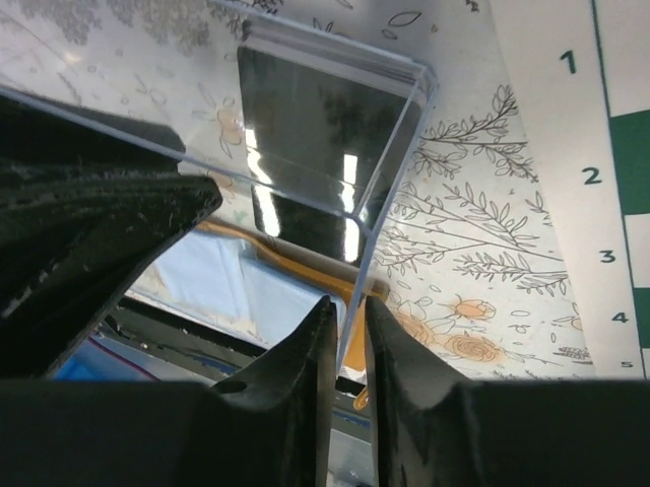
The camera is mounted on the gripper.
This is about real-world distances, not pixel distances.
straight-line distance the spot at pixel (613, 463) to the spot at pixel (130, 51) = 186 mm.
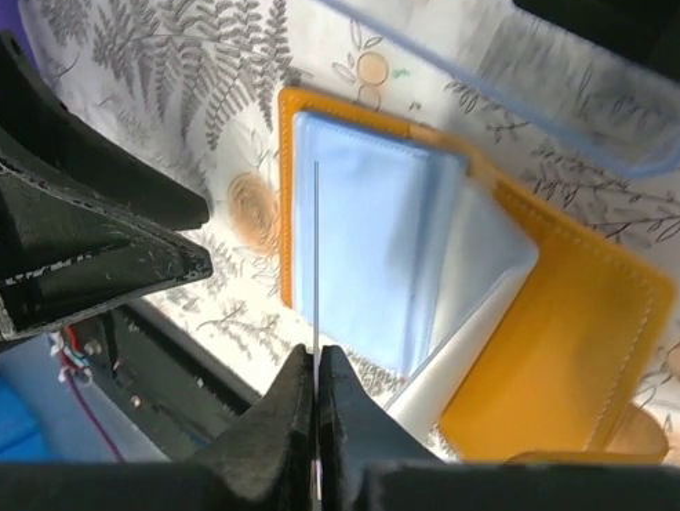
straight-line distance the spot at pixel (382, 57) to the spot at pixel (636, 83) = 80 mm.
